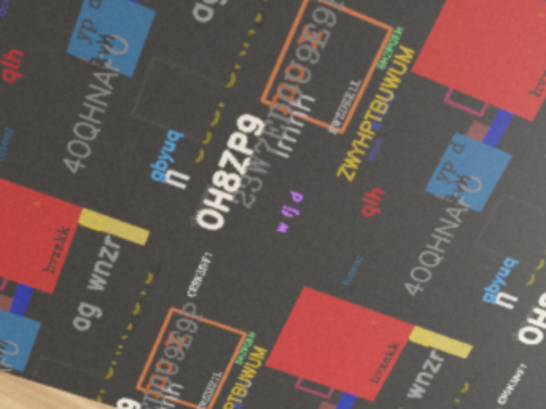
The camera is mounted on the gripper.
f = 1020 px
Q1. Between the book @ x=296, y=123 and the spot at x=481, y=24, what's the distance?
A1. Around 1.7 inches.

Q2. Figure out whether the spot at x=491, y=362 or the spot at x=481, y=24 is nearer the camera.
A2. The spot at x=481, y=24.

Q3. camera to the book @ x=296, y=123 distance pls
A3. Around 8.3 inches.

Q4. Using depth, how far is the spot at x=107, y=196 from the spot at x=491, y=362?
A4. Around 3.8 inches.

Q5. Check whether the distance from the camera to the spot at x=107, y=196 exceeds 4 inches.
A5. Yes.

